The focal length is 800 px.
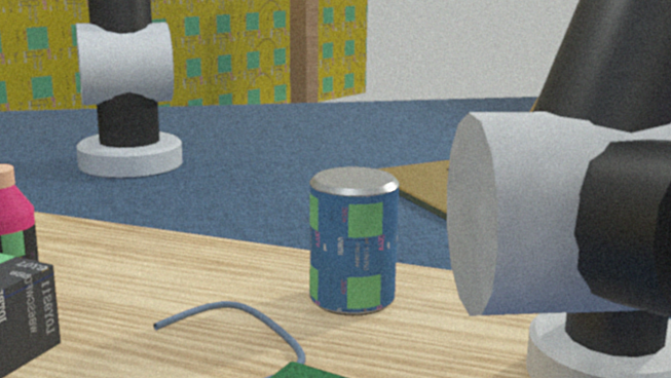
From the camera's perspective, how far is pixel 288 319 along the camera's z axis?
2.156 feet

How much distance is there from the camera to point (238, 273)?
29.48 inches

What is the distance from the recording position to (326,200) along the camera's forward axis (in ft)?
2.098

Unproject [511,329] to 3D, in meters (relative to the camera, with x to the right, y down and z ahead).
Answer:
(0.142, 0.113, 0.643)

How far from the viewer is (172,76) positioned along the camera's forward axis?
1.041 m

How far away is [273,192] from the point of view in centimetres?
99.5

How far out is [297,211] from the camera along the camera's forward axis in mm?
927

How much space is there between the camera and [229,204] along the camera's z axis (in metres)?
0.947

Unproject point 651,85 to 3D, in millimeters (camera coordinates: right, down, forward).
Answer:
(133, -43, 333)

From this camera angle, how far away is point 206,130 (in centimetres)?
131.9

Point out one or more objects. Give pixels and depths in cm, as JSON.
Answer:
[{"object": "can", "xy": [352, 240], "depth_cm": 64.1}]
